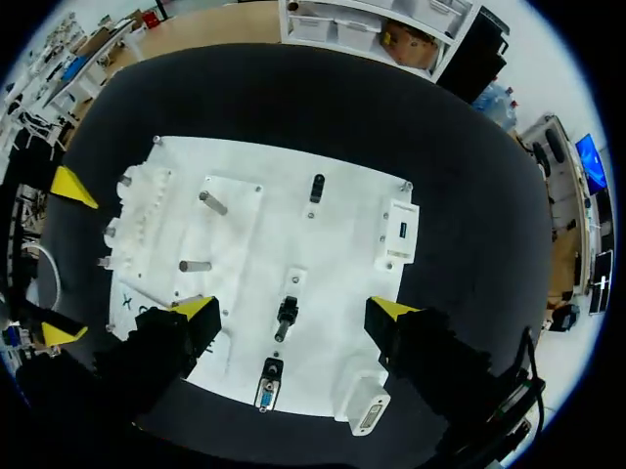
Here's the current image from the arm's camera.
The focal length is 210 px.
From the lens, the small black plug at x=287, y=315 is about 12 cm away.
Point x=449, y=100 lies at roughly 21 cm from the camera.
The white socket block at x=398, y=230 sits 15 cm from the camera.
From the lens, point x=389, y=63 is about 95 cm away.
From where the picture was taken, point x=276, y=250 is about 17 cm away.
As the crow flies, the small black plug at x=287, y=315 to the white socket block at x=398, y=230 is 10 cm.
